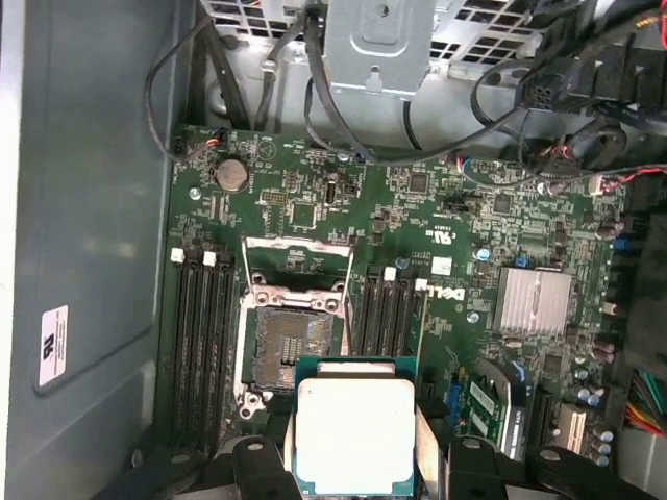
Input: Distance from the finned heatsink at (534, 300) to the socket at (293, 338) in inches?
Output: 6.5
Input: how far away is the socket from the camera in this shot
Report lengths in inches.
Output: 11.1
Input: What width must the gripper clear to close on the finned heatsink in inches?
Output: 1.8
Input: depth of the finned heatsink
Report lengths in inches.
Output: 10.9
